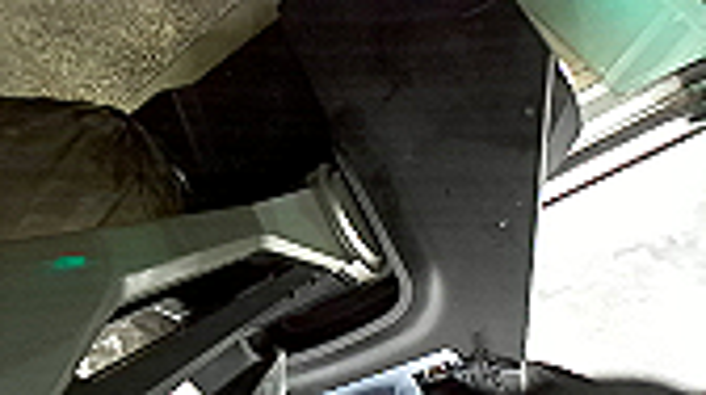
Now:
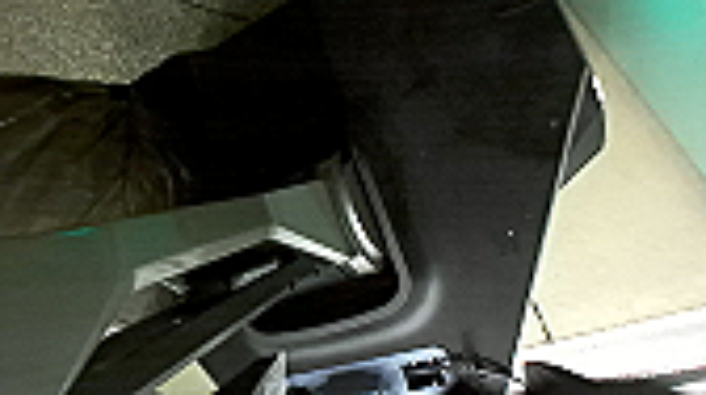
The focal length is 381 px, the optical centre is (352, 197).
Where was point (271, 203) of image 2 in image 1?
[261, 212]
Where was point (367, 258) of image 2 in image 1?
[364, 263]
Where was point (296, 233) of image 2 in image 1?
[290, 241]
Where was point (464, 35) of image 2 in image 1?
[432, 40]
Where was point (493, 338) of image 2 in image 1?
[502, 333]
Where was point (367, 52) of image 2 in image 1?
[342, 67]
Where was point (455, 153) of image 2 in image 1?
[439, 151]
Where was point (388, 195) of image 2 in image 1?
[379, 201]
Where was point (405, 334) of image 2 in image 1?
[413, 341]
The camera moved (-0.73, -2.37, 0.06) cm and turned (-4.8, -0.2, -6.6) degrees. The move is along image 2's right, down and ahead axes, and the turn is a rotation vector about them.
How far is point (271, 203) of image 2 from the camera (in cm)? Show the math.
Same point in image 1: (261, 212)
Lens distortion: small
Without the rotation = (261, 212) rotated by (4.8, 0.2, 6.6) degrees = (263, 170)
Shift in y = 170 − 203 = -33 px
Pixels from centre = 170 − 197 = -27 px
Depth = (focal length × move down − pixels from centre × move ahead) ÷ shift = (381 × (-2.37) − (-27) × 0.06) ÷ (-33) = (-902.97 − (-1.62)) ÷ (-33) = -901.35 ÷ (-33) = 27.3 cm
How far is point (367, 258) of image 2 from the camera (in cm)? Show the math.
Same point in image 1: (364, 263)
Lens distortion: small
Without the rotation = (364, 263) rotated by (4.8, 0.2, 6.6) degrees = (359, 232)
Shift in y = 232 − 258 = -26 px
Pixels from centre = 232 − 197 = 35 px
Depth = (focal length × move down − pixels from centre × move ahead) ÷ shift = (381 × (-2.37) − 35 × 0.06) ÷ (-26) = (-902.97 − 2.1) ÷ (-26) = -905.07 ÷ (-26) = 34.8 cm
